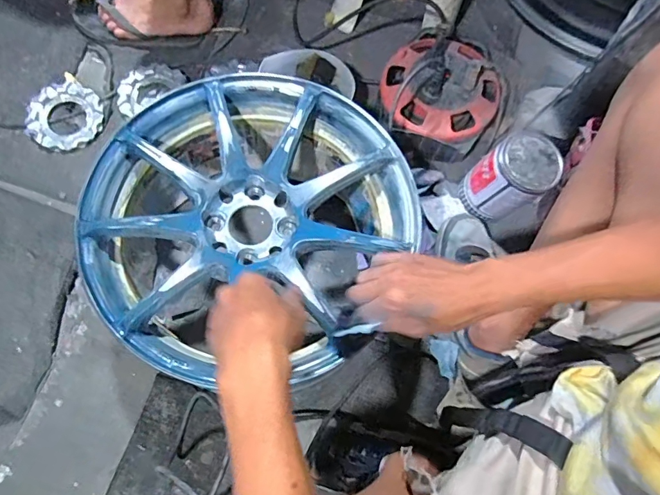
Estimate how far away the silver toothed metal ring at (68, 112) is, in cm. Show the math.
Endpoints: (37, 145), (92, 90)
Real size ≈ 14.3 cm
Size in the image = √((92 − 37)² + (145 − 90)²) = 78 px
Focal length ≈ 440 px
Depth = focal length × real size ÷ size in the image = 440 × 14.3 ÷ 78 = 80.7 cm
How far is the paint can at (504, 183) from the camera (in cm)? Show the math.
Endpoints: (467, 212), (553, 143)
Real size ≈ 17.9 cm
Size in the image = √((553 − 467)² + (212 − 143)²) = 110 px
Depth = focal length × real size ÷ size in the image = 440 × 17.9 ÷ 110 = 71.6 cm
